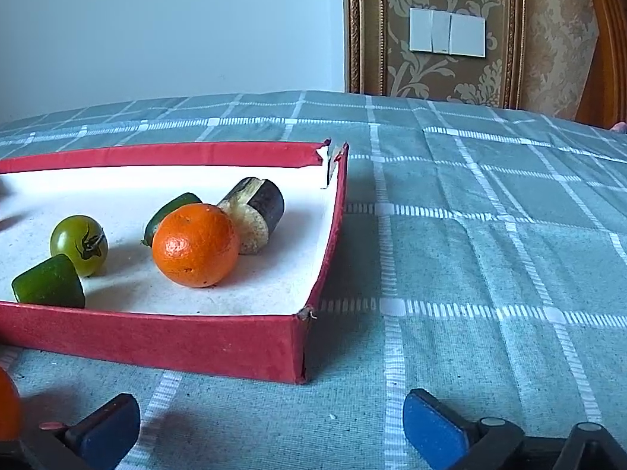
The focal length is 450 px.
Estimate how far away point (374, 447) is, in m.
0.15
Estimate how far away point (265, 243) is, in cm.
24.0
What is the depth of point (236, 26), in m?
0.76
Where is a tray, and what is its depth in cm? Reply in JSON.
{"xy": [241, 327], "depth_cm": 15.6}
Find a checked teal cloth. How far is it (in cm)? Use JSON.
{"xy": [525, 268], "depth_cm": 23.0}
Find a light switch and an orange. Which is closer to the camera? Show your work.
Light switch: pixel (466, 32), depth ≈ 71.8 cm
Orange: pixel (195, 244), depth ≈ 20.7 cm
Depths: 20.7 < 71.8
Closer to the camera: orange
